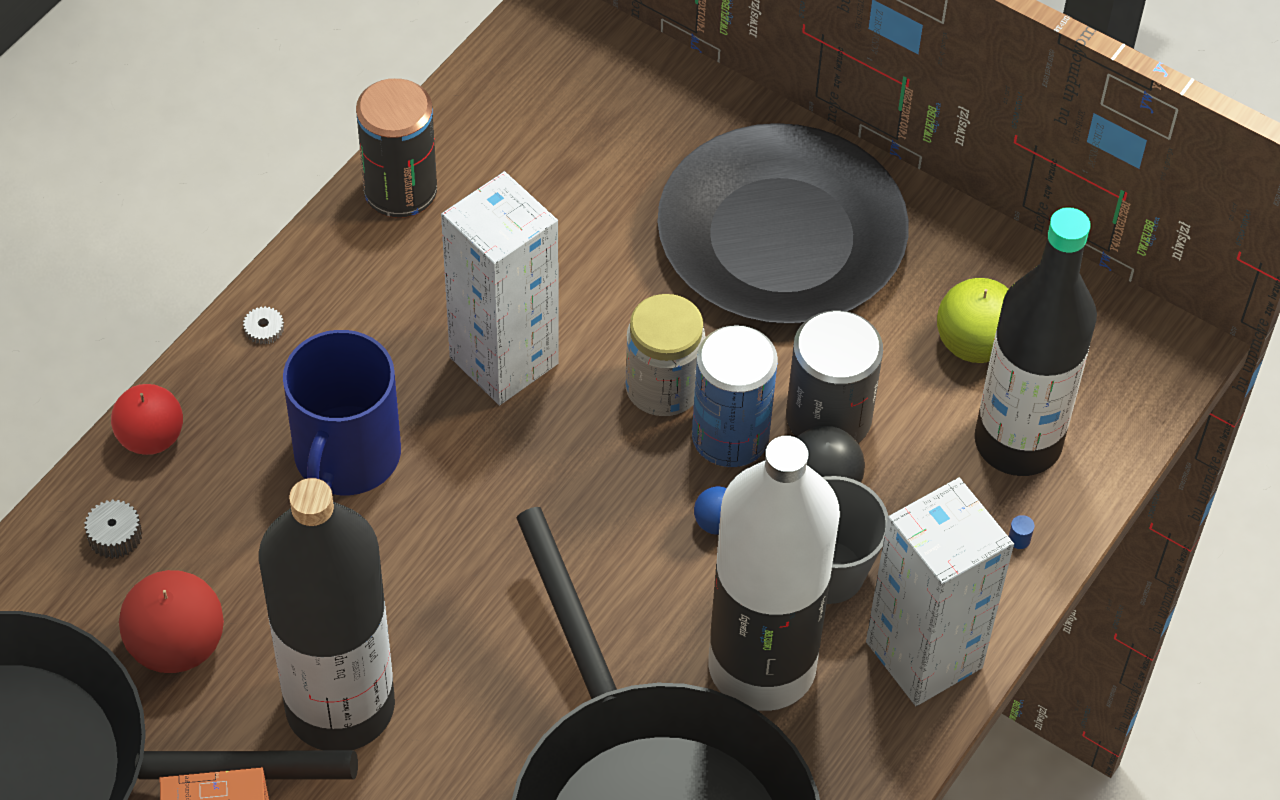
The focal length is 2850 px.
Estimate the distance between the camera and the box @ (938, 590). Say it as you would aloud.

Two hundred fourteen centimetres

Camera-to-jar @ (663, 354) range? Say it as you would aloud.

Two hundred thirty-six centimetres

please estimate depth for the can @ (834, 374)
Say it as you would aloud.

Two hundred thirty-four centimetres

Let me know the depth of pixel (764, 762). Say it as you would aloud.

Two hundred twenty-four centimetres

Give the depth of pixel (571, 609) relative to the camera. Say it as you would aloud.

Two hundred twenty-seven centimetres

